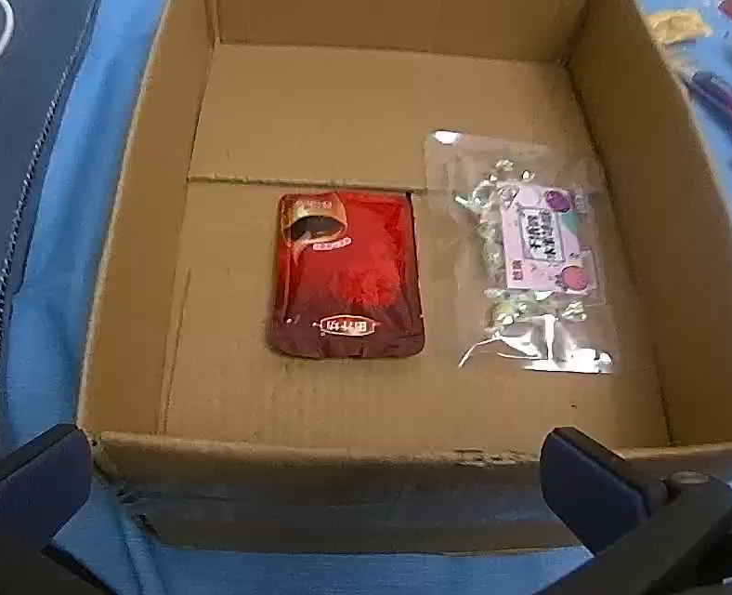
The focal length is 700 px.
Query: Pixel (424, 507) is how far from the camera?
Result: 264 millimetres
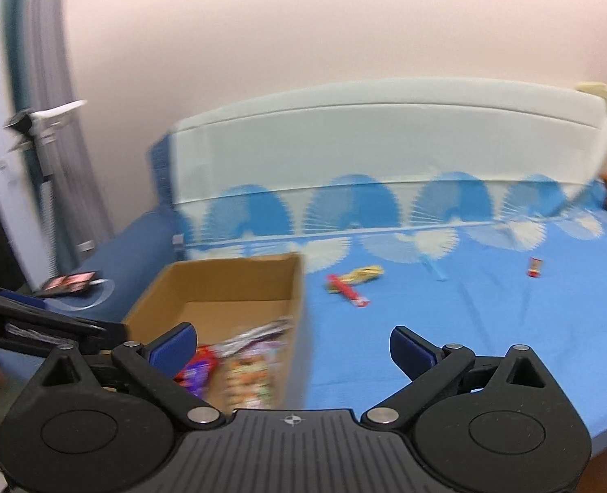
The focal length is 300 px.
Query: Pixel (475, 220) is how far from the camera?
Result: 783 millimetres
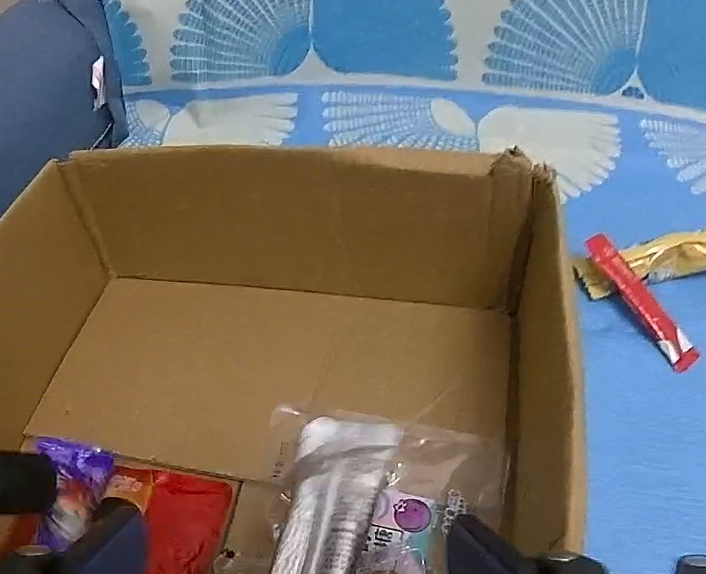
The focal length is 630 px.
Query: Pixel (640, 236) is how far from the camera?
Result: 437 millimetres
